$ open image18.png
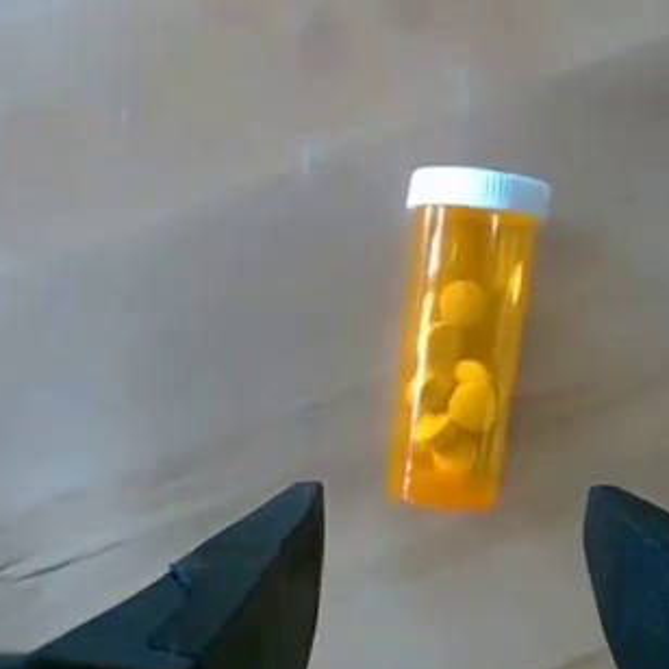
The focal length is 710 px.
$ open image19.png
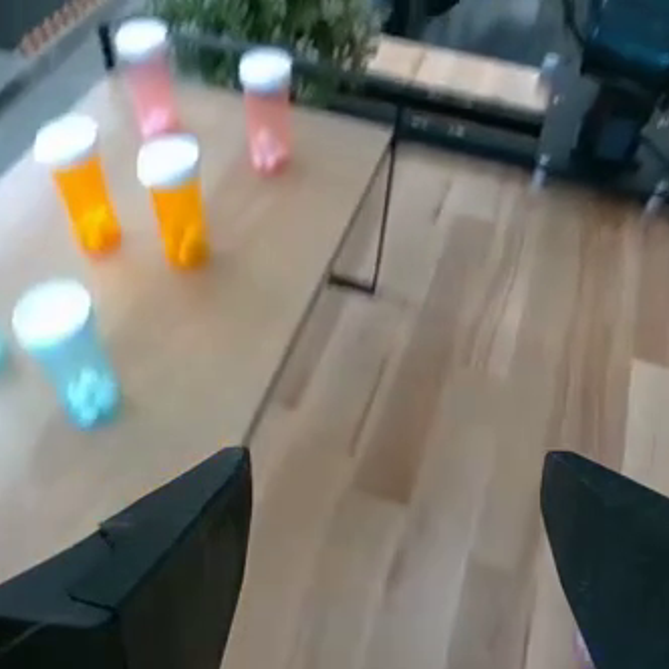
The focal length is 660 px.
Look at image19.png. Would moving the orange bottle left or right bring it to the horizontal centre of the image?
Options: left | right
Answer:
right
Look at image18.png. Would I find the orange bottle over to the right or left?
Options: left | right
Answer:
right
